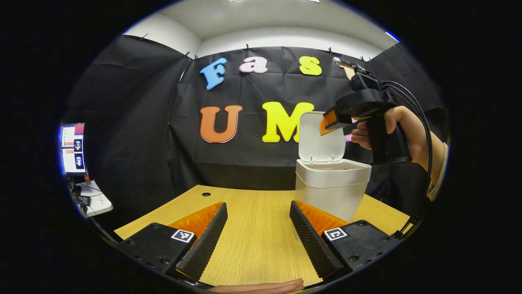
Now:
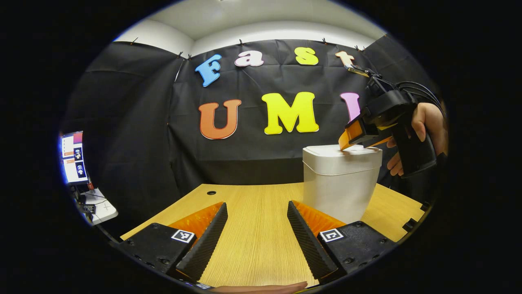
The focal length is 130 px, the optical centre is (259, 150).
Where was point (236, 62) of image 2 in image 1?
[241, 67]
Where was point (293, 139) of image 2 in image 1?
[289, 148]
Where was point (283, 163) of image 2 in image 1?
[278, 170]
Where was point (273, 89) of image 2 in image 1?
[274, 98]
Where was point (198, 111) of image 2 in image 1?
[199, 113]
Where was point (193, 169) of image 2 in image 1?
[190, 170]
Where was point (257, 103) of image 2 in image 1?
[257, 111]
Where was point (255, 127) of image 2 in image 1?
[253, 133]
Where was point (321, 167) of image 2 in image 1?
[311, 179]
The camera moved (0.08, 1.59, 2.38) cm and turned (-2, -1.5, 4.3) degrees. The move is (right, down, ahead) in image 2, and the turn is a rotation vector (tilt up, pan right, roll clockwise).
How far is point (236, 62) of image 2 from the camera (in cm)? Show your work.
Same point in image 1: (241, 67)
Lens distortion: too large to triangulate
Depth by eye ~ 71.7 cm
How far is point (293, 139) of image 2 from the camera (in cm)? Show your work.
Same point in image 1: (289, 148)
Lens distortion: small
Without the rotation = (289, 148) rotated by (2, 1.5, -4.3) degrees = (292, 141)
Parallax in y = 141 - 139 = 2 px, too small to triangulate
Depth by eye ~ 70.3 cm
